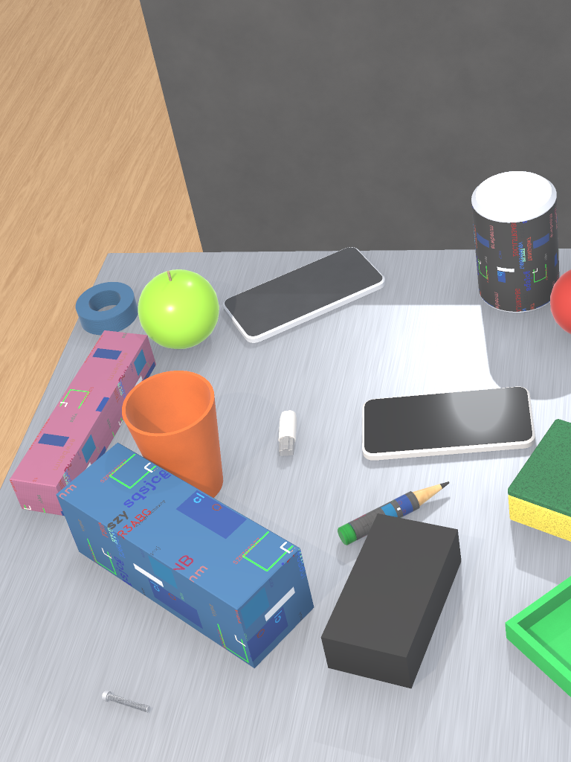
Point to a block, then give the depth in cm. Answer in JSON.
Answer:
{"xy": [392, 600], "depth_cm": 97.7}

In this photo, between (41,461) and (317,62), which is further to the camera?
(317,62)

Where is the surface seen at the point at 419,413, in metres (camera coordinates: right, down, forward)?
(0.114, 0.027, 1.154)

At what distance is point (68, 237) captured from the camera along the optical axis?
104.91 inches

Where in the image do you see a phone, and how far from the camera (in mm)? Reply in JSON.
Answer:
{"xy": [447, 423], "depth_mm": 1140}

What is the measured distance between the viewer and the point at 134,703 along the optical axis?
0.985 meters

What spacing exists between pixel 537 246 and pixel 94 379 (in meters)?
0.407

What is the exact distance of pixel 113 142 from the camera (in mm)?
2901

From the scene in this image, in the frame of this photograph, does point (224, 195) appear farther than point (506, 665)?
Yes

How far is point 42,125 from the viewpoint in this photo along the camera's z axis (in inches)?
118.20

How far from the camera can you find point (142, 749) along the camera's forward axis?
962 millimetres

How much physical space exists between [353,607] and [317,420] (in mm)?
240

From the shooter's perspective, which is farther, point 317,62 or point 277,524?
point 317,62

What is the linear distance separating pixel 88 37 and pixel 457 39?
196.4 centimetres

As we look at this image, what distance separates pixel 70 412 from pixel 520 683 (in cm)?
45.8

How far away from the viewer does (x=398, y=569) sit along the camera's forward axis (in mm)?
997

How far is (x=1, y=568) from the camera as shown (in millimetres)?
1112

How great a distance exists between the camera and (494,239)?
1.189 meters

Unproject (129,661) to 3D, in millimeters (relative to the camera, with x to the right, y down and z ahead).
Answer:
(-117, 211, 1021)
